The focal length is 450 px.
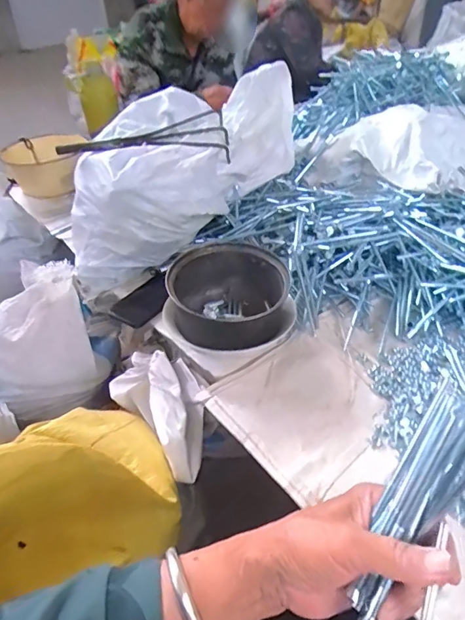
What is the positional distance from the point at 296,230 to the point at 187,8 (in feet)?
4.011

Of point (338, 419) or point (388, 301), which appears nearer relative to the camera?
point (338, 419)

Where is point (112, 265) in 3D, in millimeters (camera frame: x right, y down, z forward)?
(-211, -79, 803)

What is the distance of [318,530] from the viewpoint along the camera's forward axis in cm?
29.8

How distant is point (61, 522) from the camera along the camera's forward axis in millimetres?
544

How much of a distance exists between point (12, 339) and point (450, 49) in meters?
1.164

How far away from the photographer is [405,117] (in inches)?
34.11

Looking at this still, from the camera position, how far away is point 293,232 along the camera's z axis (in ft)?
2.573

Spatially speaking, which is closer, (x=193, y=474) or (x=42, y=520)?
(x=42, y=520)

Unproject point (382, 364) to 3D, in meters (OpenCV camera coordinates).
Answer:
(0.213, 0.077, 0.647)

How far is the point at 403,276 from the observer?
758mm

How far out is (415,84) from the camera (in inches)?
39.90

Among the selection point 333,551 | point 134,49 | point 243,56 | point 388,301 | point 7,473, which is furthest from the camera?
point 243,56

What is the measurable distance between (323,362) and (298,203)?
0.311 m

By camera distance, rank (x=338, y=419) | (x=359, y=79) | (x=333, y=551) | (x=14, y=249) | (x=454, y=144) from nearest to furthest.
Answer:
(x=333, y=551) < (x=338, y=419) < (x=454, y=144) < (x=359, y=79) < (x=14, y=249)

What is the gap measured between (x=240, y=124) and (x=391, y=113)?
1.011ft

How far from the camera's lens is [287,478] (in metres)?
0.505

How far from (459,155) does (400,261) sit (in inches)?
11.85

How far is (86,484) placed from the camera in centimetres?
55.2

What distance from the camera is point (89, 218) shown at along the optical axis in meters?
0.780

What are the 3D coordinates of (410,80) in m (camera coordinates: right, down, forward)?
(0.396, -0.510, 1.009)

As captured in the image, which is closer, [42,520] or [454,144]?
[42,520]

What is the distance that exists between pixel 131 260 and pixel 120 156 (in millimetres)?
174
